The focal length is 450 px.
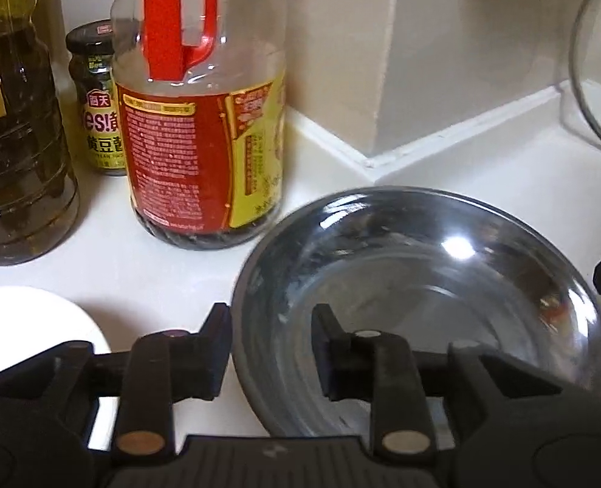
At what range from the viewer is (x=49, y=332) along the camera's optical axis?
0.625 feet

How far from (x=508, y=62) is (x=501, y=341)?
0.864ft

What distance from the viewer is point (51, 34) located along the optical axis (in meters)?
0.319

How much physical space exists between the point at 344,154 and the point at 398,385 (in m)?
0.256

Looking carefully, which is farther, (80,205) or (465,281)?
(80,205)

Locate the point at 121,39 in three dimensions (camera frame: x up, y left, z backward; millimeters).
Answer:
(120, 105, -233)

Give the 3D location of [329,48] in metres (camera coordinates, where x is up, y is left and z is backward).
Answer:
(0.135, -0.021, -0.293)

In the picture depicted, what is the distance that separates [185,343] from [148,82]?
0.584 feet

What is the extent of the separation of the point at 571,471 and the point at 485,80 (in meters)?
0.371

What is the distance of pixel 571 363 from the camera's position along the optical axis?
0.220 meters

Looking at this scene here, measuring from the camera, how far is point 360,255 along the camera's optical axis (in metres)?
0.284

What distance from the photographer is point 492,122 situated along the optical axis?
0.387 m

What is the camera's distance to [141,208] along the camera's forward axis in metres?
0.302

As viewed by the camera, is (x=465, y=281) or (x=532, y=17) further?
(x=532, y=17)

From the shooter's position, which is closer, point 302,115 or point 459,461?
point 459,461

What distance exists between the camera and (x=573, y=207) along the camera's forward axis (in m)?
0.394

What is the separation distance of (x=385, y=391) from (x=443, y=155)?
302mm

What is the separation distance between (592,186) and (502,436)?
47.9 centimetres

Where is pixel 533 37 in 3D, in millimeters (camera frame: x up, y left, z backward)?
(197, -234, -371)

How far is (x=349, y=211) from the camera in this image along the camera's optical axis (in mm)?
284

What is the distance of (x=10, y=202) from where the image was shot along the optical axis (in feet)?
0.859

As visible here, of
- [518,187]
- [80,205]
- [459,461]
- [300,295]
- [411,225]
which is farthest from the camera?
[518,187]

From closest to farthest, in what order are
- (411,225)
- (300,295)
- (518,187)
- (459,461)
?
(459,461)
(300,295)
(411,225)
(518,187)
